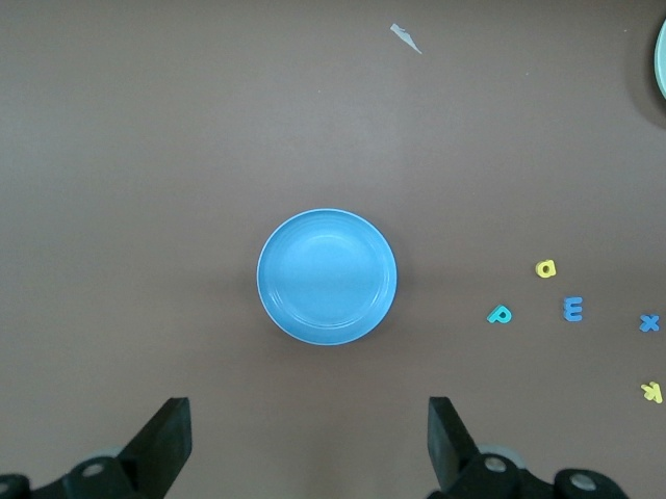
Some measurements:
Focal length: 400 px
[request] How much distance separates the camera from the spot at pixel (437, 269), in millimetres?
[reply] Depth: 590 millimetres.
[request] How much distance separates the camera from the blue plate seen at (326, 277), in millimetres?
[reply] Depth: 588 millimetres.
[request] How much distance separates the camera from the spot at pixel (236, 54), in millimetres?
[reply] Depth: 547 millimetres.
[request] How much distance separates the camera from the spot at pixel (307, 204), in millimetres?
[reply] Depth: 578 millimetres.
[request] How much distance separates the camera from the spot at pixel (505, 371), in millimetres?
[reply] Depth: 613 millimetres.
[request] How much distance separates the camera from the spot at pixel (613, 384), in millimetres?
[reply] Depth: 614 millimetres.
